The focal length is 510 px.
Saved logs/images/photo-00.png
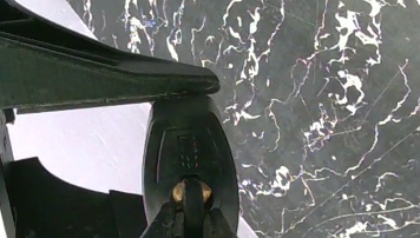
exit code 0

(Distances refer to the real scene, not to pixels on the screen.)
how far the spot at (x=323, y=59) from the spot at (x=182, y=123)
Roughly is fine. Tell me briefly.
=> About 302mm apart.
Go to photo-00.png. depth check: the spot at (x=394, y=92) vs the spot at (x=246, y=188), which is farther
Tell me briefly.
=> I think the spot at (x=246, y=188).
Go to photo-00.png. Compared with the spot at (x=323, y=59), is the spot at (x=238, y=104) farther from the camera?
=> yep
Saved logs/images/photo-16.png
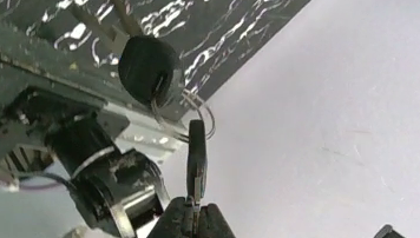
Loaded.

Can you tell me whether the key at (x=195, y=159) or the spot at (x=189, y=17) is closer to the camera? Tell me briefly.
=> Pretty sure it's the key at (x=195, y=159).
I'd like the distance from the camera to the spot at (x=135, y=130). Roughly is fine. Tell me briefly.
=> I'd estimate 715mm.
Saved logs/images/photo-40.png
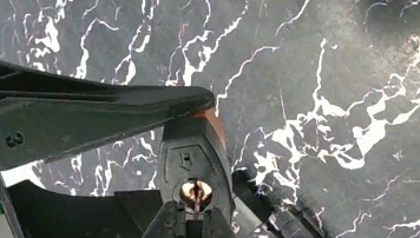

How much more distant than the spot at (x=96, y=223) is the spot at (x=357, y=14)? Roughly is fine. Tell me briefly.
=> The spot at (x=357, y=14) is 88mm farther back.
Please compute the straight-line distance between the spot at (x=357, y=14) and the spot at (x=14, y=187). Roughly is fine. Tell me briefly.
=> approx 211mm
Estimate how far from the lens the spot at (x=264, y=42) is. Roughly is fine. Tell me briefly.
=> The depth is 355mm.
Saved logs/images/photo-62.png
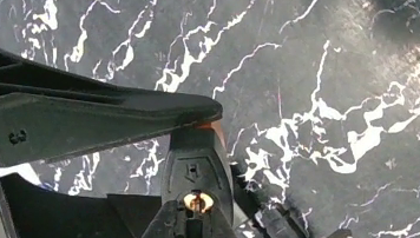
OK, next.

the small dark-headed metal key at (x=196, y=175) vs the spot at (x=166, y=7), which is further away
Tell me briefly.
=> The spot at (x=166, y=7) is the farther one.
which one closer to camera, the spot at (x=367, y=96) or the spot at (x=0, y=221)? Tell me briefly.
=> Pretty sure it's the spot at (x=0, y=221).
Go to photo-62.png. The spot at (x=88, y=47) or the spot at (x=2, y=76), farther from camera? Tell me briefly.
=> That would be the spot at (x=88, y=47).
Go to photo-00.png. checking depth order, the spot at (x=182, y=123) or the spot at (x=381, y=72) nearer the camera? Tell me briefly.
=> The spot at (x=182, y=123), I think.
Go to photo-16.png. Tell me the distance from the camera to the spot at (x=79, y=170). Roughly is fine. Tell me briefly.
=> Roughly 532mm.
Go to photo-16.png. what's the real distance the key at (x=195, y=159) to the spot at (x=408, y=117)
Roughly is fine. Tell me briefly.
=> They're about 636mm apart.
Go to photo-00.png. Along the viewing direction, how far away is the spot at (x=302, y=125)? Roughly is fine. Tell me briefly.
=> Its depth is about 527mm.
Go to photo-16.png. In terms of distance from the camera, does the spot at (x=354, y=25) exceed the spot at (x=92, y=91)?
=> yep
